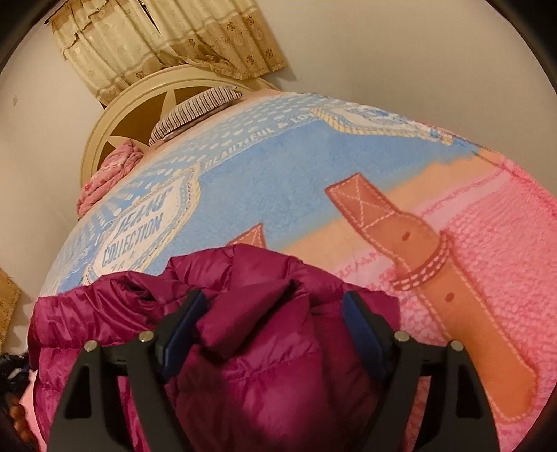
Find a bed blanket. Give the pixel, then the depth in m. x=279, y=167, 0.29 m
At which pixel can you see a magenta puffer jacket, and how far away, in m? x=244, y=348, 0.10 m
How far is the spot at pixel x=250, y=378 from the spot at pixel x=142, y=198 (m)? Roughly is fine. 0.51
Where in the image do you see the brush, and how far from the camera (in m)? not visible
